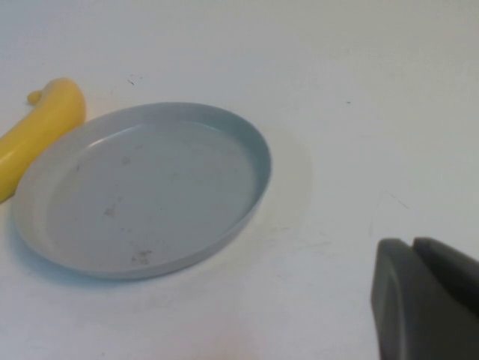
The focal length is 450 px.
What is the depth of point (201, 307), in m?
0.26
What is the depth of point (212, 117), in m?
0.39
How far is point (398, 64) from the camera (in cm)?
45.4
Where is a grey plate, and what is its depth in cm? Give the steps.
Position in the image: (149, 187)
Edge pixels: (17, 230), (269, 153)
Size in the image = √((269 − 17)² + (230 − 153)²) = 264 px
True size ≈ 18.6 cm
Depth = focal length × true size / size in the image = 450 × 18.6 / 264 = 31.7 cm
